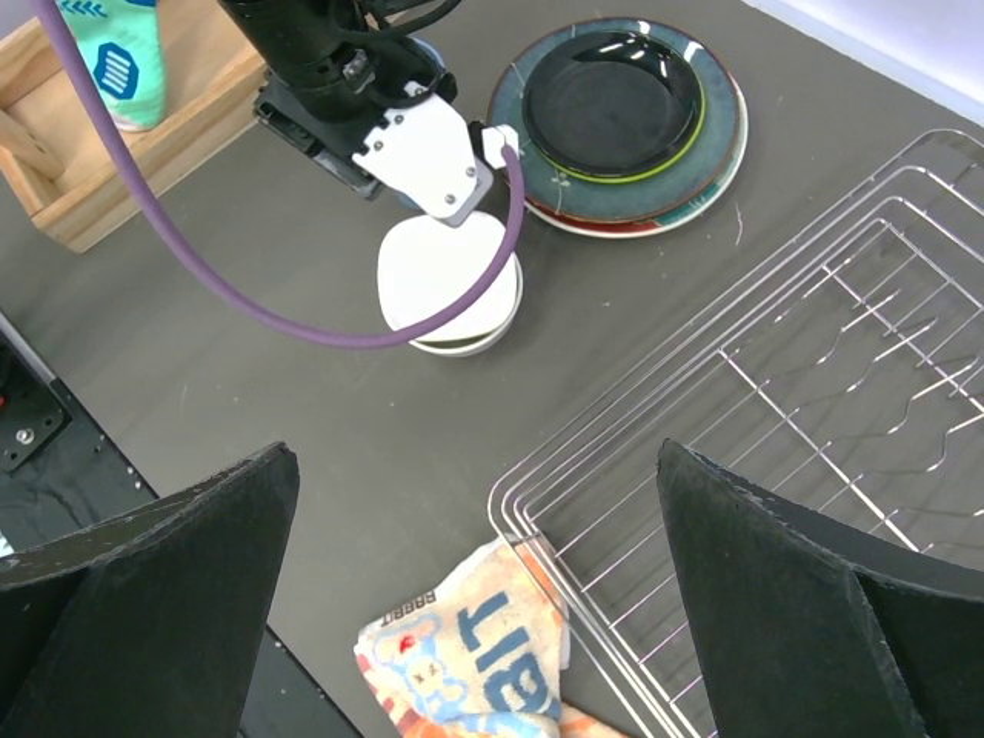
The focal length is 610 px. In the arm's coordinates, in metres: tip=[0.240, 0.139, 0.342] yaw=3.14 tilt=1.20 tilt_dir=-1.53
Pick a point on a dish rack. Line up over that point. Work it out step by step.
Dish rack: pixel (827, 380)
Where the gripper would land: (526, 535)
Offset right in the picture ~ 0.234 m
Offset up in the picture ~ 0.116 m
Picture right, in the arm's axes = (cos(yaw), sin(yaw)) = (cos(3.14), sin(3.14)) = (-1.000, 0.002)
Picture up, in the arm's axes = (-sin(yaw), cos(yaw)) = (-0.002, -1.000)
Move = offset right * picture right + offset up * picture up = 0.234 * (-1.000, 0.002) + 0.116 * (-0.002, -1.000) = (-0.234, -0.116) m
Goal = tip + move = (0.240, 0.139) + (-0.234, -0.116) = (0.006, 0.023) m
Distance to move = sqrt((-0.234)**2 + (-0.116)**2) = 0.261 m
Lined up to begin with (within 0.02 m)? 0.261 >= 0.02, so no
